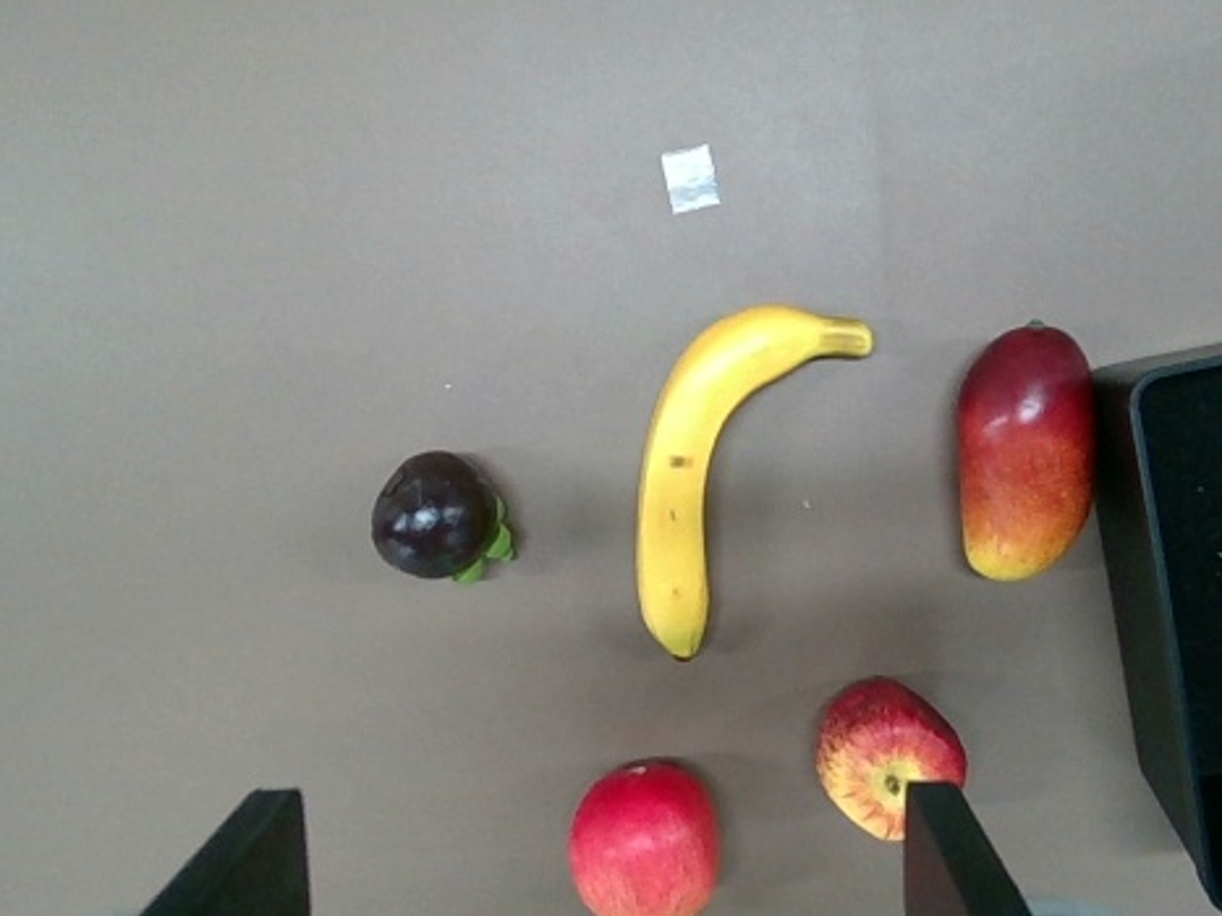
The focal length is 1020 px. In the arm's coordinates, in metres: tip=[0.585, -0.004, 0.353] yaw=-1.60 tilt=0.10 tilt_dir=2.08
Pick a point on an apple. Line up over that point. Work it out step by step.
Apple: at (883, 755)
Going straight down, the gripper lands at: (713, 457)
Offset right in the picture ~ 0.080 m
Offset up in the picture ~ -0.135 m
Picture right, in the arm's axes = (cos(yaw), sin(yaw)) = (cos(-1.60), sin(-1.60)) = (-0.029, -1.000)
Picture up, in the arm's axes = (-sin(yaw), cos(yaw)) = (1.000, -0.029)
Move = offset right * picture right + offset up * picture up = 0.080 * (-0.029, -1.000) + (-0.135) * (1.000, -0.029) = (-0.137, -0.076) m
Target = tip + move = (0.585, -0.004) + (-0.137, -0.076) = (0.448, -0.080) m
Distance to move = sqrt((-0.137)**2 + (-0.076)**2) = 0.157 m
Lined up before moving (within 0.02 m)? 0.157 >= 0.02, so no
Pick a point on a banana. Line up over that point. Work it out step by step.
Banana: at (694, 464)
Going straight down, the gripper lands at: (713, 457)
Offset right in the picture ~ -0.008 m
Offset up in the picture ~ -0.002 m
Picture right, in the arm's axes = (cos(yaw), sin(yaw)) = (cos(-1.60), sin(-1.60)) = (-0.029, -1.000)
Picture up, in the arm's axes = (-sin(yaw), cos(yaw)) = (1.000, -0.029)
Move = offset right * picture right + offset up * picture up = -0.008 * (-0.029, -1.000) + (-0.002) * (1.000, -0.029) = (-0.002, 0.008) m
Target = tip + move = (0.585, -0.004) + (-0.002, 0.008) = (0.583, 0.004) m
Distance to move = sqrt((-0.002)**2 + 0.008**2) = 0.008 m
Lined up before moving (within 0.02 m)? 0.008 < 0.02, so yes
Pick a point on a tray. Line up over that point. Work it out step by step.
Tray: at (1152, 569)
Going straight down, the gripper lands at: (713, 457)
Offset right in the picture ~ 0.186 m
Offset up in the picture ~ -0.037 m
Picture right, in the arm's axes = (cos(yaw), sin(yaw)) = (cos(-1.60), sin(-1.60)) = (-0.029, -1.000)
Picture up, in the arm's axes = (-sin(yaw), cos(yaw)) = (1.000, -0.029)
Move = offset right * picture right + offset up * picture up = 0.186 * (-0.029, -1.000) + (-0.037) * (1.000, -0.029) = (-0.042, -0.185) m
Target = tip + move = (0.585, -0.004) + (-0.042, -0.185) = (0.543, -0.189) m
Distance to move = sqrt((-0.042)**2 + (-0.185)**2) = 0.190 m
Lined up before moving (within 0.02 m)? 0.190 >= 0.02, so no
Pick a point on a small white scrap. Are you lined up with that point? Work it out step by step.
Small white scrap: at (689, 181)
Going straight down, the gripper lands at: (713, 457)
Offset right in the picture ~ -0.011 m
Offset up in the picture ~ 0.134 m
Picture right, in the arm's axes = (cos(yaw), sin(yaw)) = (cos(-1.60), sin(-1.60)) = (-0.029, -1.000)
Picture up, in the arm's axes = (-sin(yaw), cos(yaw)) = (1.000, -0.029)
Move = offset right * picture right + offset up * picture up = -0.011 * (-0.029, -1.000) + 0.134 * (1.000, -0.029) = (0.134, 0.007) m
Target = tip + move = (0.585, -0.004) + (0.134, 0.007) = (0.719, 0.003) m
Distance to move = sqrt(0.134**2 + 0.007**2) = 0.134 m
Lined up (within 0.02 m)? 0.134 >= 0.02, so no
